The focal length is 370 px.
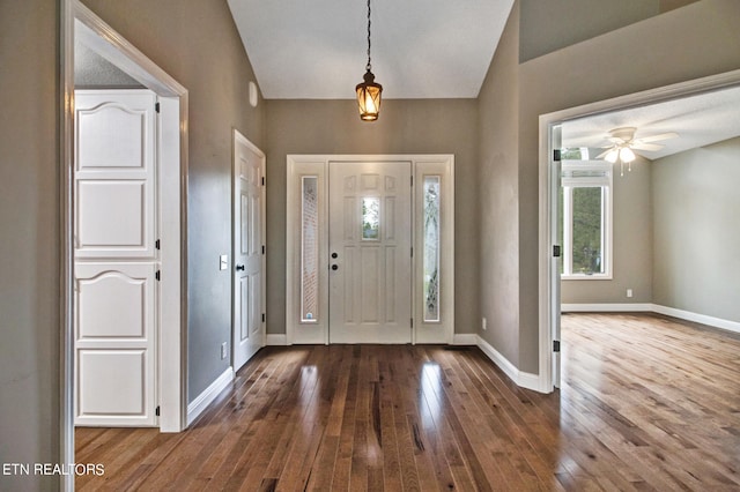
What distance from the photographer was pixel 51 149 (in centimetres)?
144

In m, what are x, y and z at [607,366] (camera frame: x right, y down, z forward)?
(2.39, 1.21, 3.71)

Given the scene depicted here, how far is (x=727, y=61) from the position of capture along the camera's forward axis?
233 centimetres

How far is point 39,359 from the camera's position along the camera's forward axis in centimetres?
140

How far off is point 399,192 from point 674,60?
2647mm

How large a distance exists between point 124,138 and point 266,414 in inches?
84.2

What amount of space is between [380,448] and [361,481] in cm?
32

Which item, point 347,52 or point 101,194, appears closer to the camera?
point 101,194

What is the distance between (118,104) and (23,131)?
1.30 meters

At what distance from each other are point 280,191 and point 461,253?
90.5 inches

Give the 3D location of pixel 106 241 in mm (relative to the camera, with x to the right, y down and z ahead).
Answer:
(-1739, -27, 2441)

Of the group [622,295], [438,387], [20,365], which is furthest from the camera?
[622,295]

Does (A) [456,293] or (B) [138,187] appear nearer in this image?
(B) [138,187]

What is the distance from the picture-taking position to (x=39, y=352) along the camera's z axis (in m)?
1.40

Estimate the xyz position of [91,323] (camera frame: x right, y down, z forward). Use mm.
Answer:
(-1839, 516, 2441)

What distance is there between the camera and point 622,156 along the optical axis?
4984 mm

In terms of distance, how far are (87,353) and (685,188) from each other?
7924mm

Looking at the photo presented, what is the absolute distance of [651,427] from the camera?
2.47 metres

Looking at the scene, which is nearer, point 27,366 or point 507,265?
point 27,366

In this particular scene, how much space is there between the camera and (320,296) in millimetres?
4453

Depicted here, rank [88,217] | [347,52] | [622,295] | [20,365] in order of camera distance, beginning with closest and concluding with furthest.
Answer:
[20,365] → [88,217] → [347,52] → [622,295]

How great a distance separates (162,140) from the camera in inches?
96.0

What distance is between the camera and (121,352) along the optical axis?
2.45 metres
